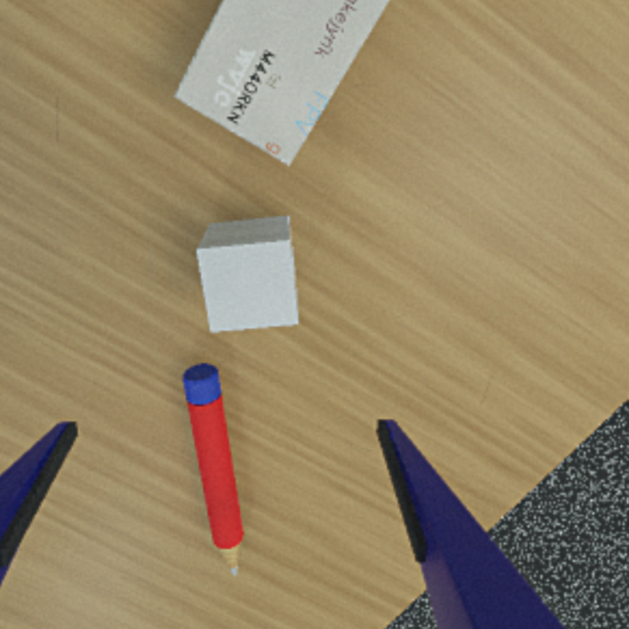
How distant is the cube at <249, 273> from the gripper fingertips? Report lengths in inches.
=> 2.9
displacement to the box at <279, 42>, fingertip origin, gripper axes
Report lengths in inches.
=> 0.5 right; 3.6 up; 2.9 forward
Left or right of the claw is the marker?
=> left
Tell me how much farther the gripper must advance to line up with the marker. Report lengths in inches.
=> 3.6
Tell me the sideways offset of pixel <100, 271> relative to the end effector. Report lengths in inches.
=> 2.5 left
